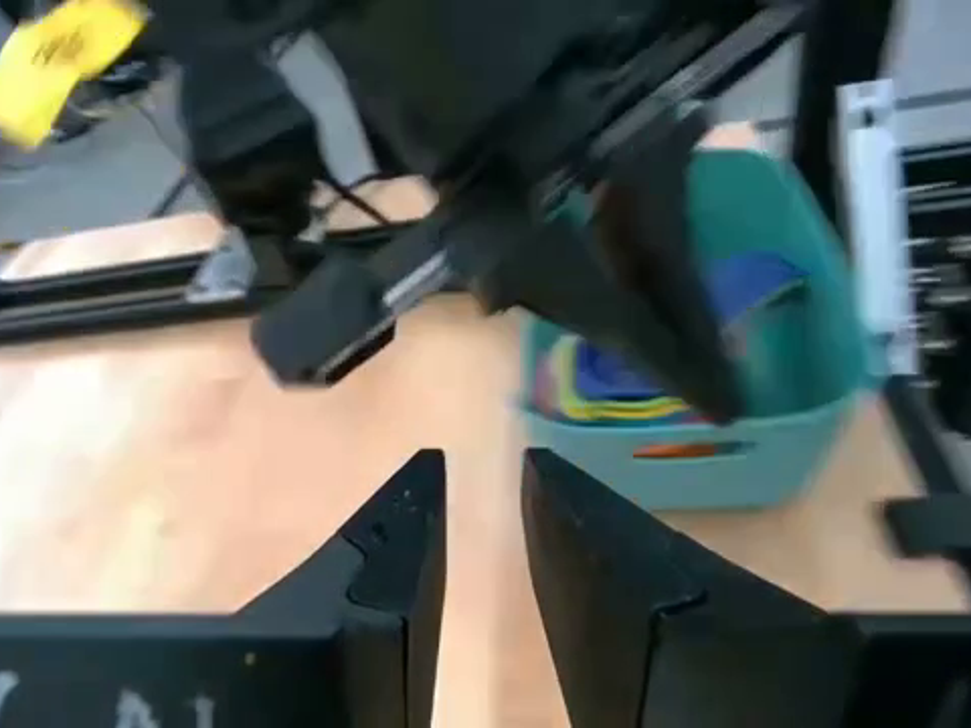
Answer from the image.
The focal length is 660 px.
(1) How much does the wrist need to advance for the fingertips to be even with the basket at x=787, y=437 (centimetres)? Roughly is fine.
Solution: ~12 centimetres
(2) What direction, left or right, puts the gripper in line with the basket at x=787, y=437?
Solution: right
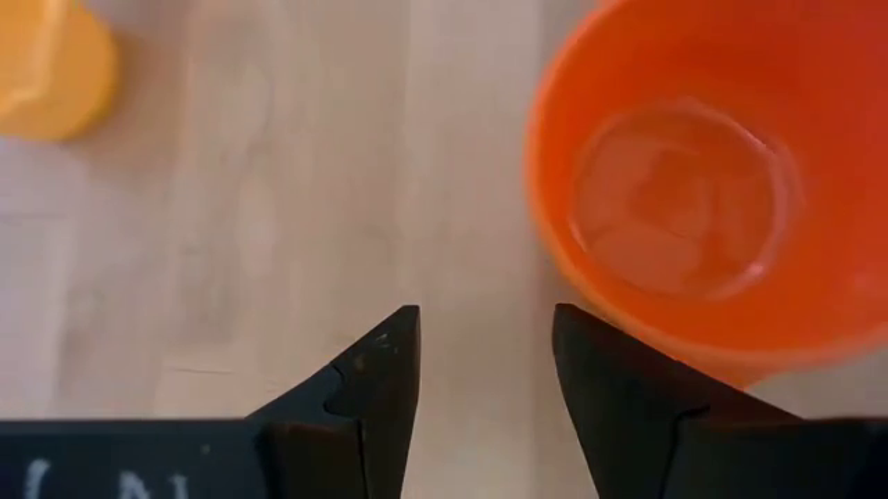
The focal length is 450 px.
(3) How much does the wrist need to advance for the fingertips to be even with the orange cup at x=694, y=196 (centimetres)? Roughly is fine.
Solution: ~3 centimetres
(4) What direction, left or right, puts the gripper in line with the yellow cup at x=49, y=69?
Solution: left
